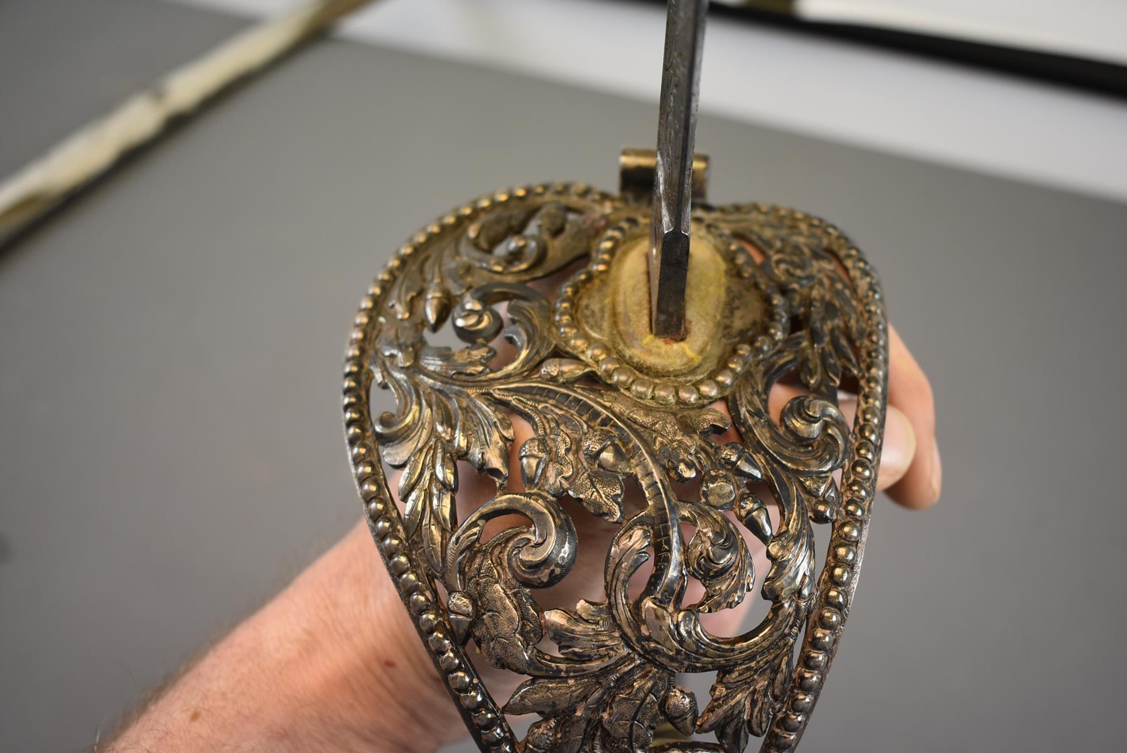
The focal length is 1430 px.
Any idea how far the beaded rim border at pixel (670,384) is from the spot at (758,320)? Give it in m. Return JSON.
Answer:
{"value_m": 0.026}
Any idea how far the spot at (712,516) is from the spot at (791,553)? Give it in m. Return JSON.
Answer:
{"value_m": 0.016}
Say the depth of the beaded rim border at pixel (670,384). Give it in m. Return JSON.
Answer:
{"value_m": 0.277}
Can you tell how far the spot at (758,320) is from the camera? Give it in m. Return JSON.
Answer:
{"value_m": 0.289}
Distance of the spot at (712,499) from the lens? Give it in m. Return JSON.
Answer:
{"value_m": 0.263}
